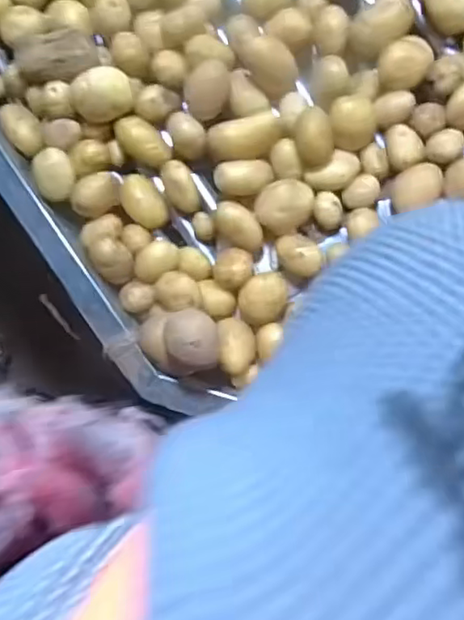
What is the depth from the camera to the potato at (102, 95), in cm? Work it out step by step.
Edges: (69, 95), (133, 95)
Physical span across the line of sight ≈ 5.6 cm
Span in pixels = 133 - 69 = 64 px
Focal length ≈ 610 px
Distance from the camera = focal length · physical span / span in pixels = 610 · 5.6 / 64 = 53.4 cm
